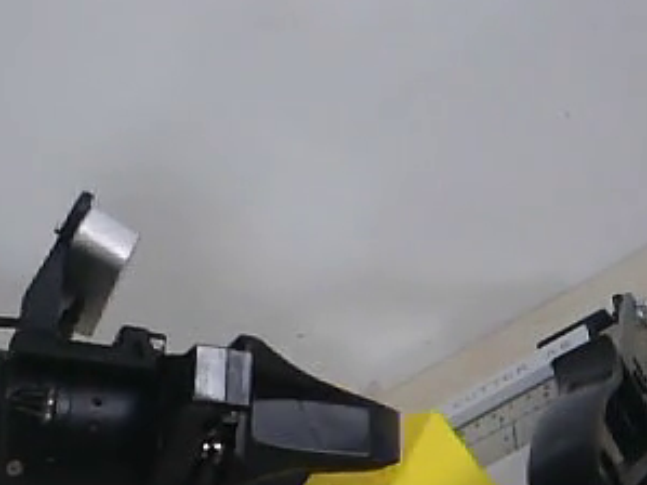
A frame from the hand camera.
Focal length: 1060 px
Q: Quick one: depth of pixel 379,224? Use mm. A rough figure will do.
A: 659 millimetres
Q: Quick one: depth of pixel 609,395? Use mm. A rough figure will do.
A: 264 millimetres
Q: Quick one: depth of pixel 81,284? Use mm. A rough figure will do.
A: 405 millimetres
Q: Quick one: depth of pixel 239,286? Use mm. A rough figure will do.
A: 686 millimetres
